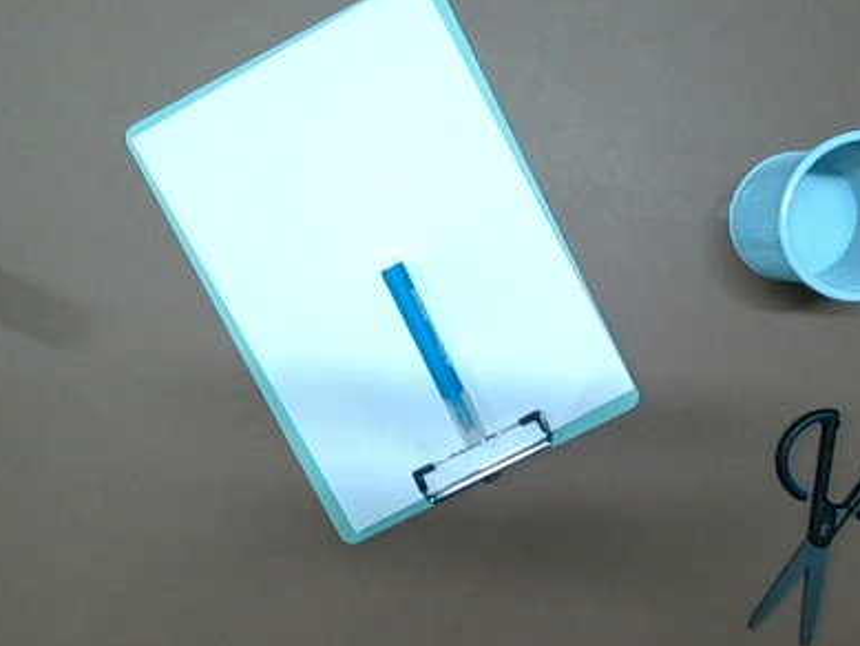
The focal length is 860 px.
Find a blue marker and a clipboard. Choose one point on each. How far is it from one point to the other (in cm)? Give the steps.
Blue marker: at (396, 279), depth ≈ 54.4 cm
Clipboard: at (348, 155), depth ≈ 54.7 cm
Offset across the image ≈ 8.6 cm
Depth offset = 54.7 - 54.4 = 0.3 cm
Straight-line distance = sqrt(offset across the image^2 + depth offset^2) = sqrt(8.6^2 + 0.3^2) = 8.6 cm
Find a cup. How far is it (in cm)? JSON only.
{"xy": [845, 217], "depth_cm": 53.7}
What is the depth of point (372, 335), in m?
0.56
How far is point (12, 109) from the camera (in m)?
0.55
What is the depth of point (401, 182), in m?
0.55
